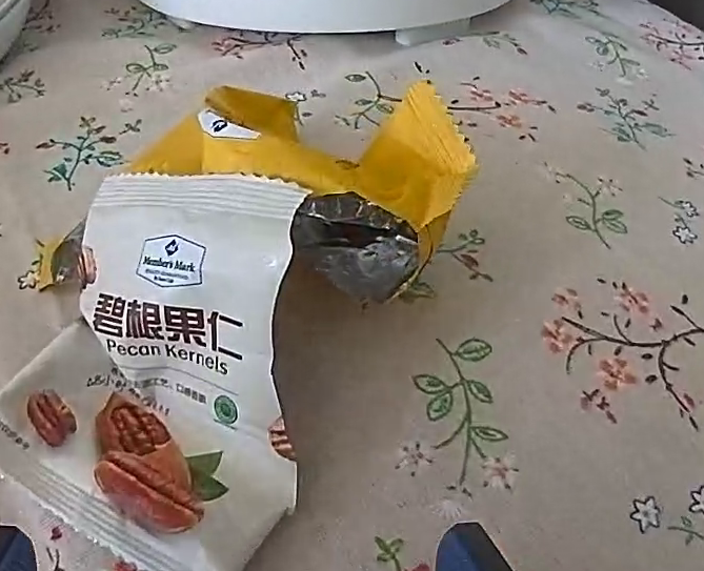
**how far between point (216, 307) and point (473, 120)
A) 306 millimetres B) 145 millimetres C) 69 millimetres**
B

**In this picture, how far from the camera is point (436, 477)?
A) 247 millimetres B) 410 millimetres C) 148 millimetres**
C

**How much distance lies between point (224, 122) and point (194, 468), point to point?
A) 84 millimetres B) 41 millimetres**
A

